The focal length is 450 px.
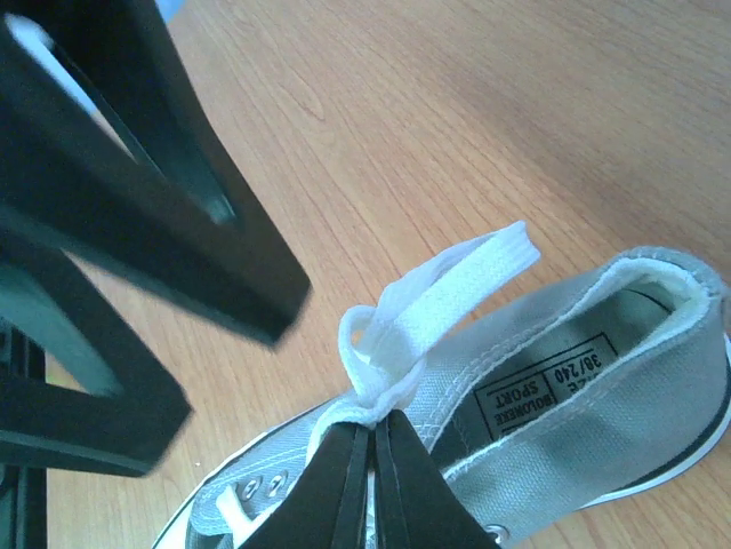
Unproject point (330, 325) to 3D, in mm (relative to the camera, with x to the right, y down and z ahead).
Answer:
(-18, 26, 230)

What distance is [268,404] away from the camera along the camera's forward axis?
0.775ft

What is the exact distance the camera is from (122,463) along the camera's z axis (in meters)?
0.070

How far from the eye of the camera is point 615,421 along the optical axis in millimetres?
104

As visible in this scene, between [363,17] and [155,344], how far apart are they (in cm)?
26.4

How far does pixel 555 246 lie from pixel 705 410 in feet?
0.275

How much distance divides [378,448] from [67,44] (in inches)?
3.33

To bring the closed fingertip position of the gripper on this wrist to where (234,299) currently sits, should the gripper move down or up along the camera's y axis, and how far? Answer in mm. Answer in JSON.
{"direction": "up", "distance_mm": 31}

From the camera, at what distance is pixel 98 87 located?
0.072 meters

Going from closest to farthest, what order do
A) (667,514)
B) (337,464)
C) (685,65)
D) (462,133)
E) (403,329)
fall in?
(337,464) < (403,329) < (667,514) < (685,65) < (462,133)

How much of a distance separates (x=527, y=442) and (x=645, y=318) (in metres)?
0.058

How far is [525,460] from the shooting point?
0.113 m

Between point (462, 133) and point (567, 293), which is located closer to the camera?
point (567, 293)

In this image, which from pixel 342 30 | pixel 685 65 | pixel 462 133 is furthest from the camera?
pixel 342 30

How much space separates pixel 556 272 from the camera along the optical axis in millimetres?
177

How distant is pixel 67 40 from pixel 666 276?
0.118 meters

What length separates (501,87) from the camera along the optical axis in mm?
219

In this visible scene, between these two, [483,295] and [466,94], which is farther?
[466,94]

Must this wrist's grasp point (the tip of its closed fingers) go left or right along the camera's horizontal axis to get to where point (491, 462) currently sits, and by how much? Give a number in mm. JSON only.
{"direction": "right", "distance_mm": 31}

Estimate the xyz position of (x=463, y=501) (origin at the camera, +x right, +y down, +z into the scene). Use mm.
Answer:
(26, 61, 119)

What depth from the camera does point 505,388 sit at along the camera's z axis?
158 millimetres

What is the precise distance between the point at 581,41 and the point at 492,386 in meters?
0.161

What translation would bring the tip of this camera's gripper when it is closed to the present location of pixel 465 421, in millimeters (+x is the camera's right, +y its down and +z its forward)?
(35, 20, 66)

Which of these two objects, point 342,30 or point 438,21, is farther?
point 342,30

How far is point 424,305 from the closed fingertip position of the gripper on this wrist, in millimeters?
30

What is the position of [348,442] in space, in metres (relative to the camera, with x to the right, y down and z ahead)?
(-0.003, 0.029, 0.077)

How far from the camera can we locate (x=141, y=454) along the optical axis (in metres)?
0.072
